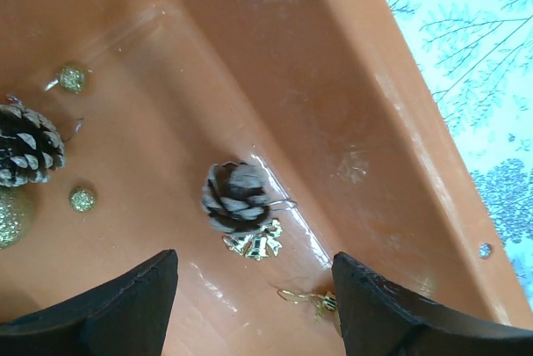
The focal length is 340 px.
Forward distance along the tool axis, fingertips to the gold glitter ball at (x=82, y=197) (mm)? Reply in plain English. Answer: The axial distance from the jaws to the gold glitter ball at (x=82, y=197) is 43 millimeters.
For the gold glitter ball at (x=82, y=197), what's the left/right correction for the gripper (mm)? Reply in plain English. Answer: To be in line with the gold glitter ball at (x=82, y=197), the fingertips should slide 93 millimeters left.
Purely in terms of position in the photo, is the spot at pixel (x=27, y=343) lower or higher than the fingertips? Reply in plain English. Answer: The spot at pixel (x=27, y=343) is lower in the photo.
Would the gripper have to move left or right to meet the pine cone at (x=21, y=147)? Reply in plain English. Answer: For alignment with the pine cone at (x=21, y=147), the direction of travel is left.
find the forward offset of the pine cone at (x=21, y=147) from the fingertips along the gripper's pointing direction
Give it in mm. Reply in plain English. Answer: To be level with the pine cone at (x=21, y=147), the gripper must still advance 38 millimeters.
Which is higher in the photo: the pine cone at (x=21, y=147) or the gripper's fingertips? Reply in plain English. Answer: The pine cone at (x=21, y=147) is higher in the photo.
